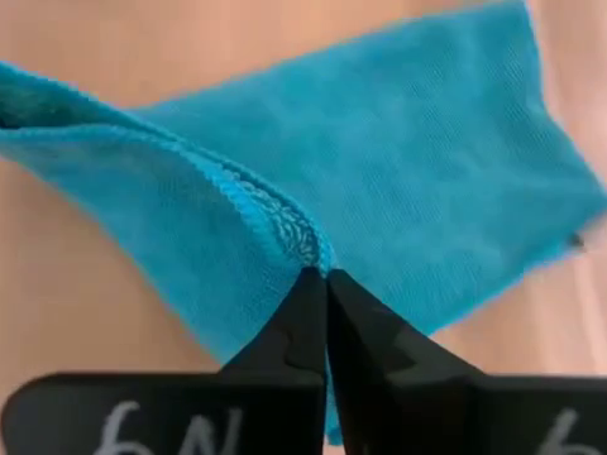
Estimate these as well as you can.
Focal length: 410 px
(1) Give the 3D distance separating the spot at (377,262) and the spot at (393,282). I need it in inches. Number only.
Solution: 0.5
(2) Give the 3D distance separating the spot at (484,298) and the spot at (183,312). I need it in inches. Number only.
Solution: 5.7
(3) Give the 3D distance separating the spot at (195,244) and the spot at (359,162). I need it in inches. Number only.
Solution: 3.4
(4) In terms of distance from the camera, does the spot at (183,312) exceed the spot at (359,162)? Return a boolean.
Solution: false
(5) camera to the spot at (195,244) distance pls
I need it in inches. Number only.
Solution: 6.3
